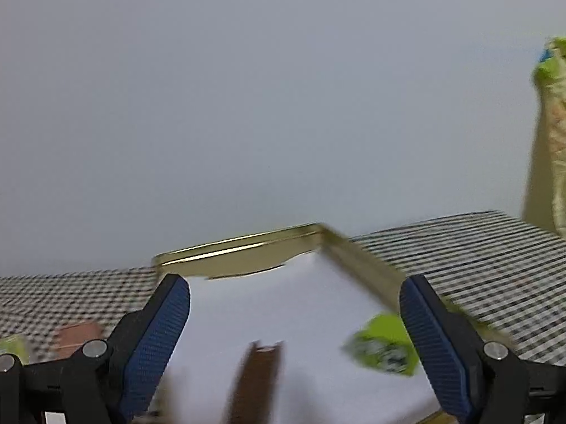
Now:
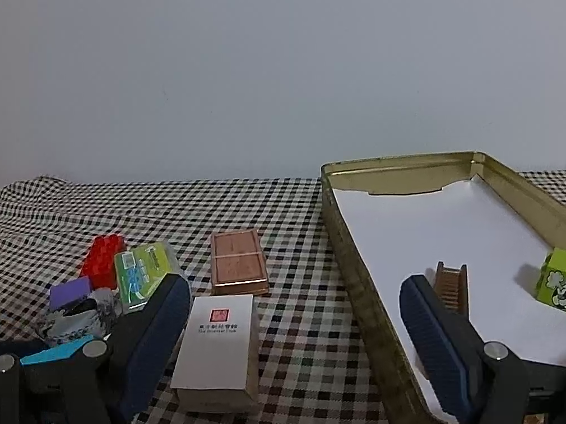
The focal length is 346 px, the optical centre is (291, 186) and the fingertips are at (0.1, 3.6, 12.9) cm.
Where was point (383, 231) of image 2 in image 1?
[215, 315]
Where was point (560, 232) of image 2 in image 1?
[394, 293]
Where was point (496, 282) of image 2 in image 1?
[319, 353]
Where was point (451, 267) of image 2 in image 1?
[267, 345]
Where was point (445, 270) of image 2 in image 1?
[259, 350]
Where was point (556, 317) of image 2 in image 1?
[387, 381]
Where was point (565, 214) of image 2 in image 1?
[393, 275]
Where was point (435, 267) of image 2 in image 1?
[249, 347]
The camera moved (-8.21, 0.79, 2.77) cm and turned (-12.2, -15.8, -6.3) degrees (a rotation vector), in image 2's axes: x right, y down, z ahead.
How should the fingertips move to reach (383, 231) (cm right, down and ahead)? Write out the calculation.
Match in image 1: (215, 315)
Lens distortion: too large to triangulate
Estimated depth: about 32.6 cm
Right of the camera: about 9.0 cm
Down from the camera: about 4.4 cm
From the fingertips = (right, down, depth) - fingertips = (9.0, 4.4, 32.6) - (0.1, 3.6, 12.9) = (8.9, 0.8, 19.7) cm
If I closed now, would that point be between the fingertips? no
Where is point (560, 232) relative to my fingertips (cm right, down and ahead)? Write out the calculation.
Match in image 1: (394, 293)
Lens distortion: too large to triangulate
Estimated depth: about 24.1 cm
Right of the camera: about 24.5 cm
Down from the camera: about 4.2 cm
From the fingertips = (right, down, depth) - fingertips = (24.5, 4.2, 24.1) - (0.1, 3.6, 12.9) = (24.4, 0.6, 11.2) cm
If I closed now, would that point be between the fingertips? no
